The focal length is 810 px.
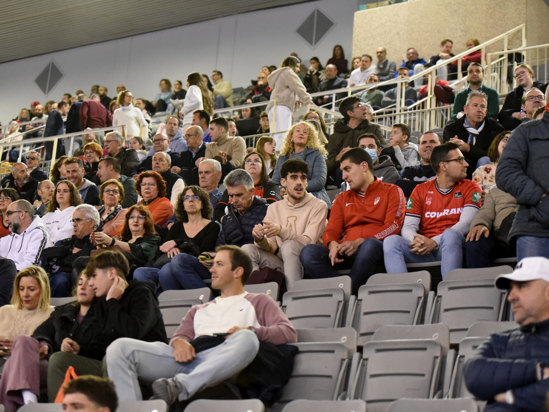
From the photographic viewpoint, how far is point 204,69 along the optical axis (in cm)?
1749

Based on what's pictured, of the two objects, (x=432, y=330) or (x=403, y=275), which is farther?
(x=403, y=275)

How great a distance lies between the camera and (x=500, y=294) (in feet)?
13.8

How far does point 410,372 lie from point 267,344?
26.3 inches

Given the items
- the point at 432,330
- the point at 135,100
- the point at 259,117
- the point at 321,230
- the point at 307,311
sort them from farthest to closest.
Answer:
1. the point at 135,100
2. the point at 259,117
3. the point at 321,230
4. the point at 307,311
5. the point at 432,330

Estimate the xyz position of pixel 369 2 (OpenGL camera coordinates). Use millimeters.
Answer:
(1813, 3861, -15409)

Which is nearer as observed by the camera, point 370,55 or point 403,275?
point 403,275

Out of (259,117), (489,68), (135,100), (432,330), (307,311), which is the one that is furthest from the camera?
(135,100)

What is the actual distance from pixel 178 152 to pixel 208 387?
228 inches

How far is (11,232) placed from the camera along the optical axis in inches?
275

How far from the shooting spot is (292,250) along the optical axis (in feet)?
17.3

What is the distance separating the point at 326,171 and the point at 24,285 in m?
2.84

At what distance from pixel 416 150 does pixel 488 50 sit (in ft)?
16.0

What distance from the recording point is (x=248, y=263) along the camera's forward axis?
4178mm

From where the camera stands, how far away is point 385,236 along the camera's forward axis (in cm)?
518

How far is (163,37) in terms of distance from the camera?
59.4ft

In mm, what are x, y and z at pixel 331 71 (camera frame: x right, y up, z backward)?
(953, 2240, -13521)

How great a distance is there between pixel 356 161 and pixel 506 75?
18.8 feet

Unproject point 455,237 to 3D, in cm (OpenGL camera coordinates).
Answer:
(107, -19, -480)

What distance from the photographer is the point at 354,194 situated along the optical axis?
5.44m

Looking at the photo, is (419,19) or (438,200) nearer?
(438,200)

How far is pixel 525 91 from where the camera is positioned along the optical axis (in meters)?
8.03

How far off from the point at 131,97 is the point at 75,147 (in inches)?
46.1
